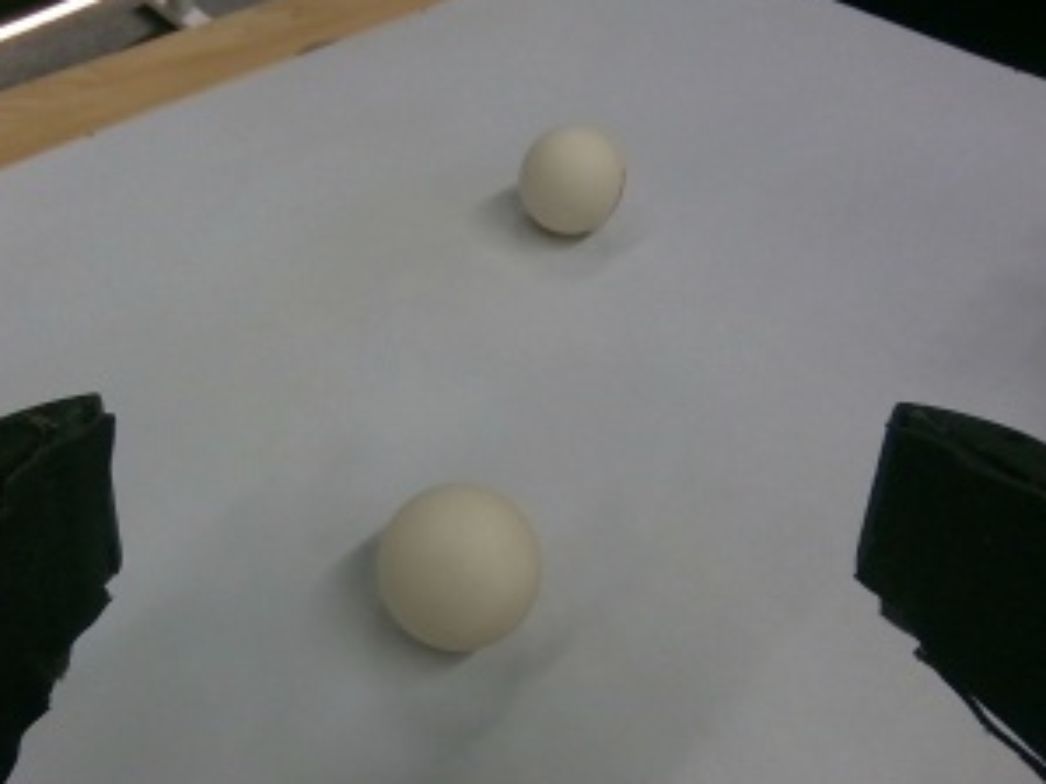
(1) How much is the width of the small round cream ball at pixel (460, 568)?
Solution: 3.9 centimeters.
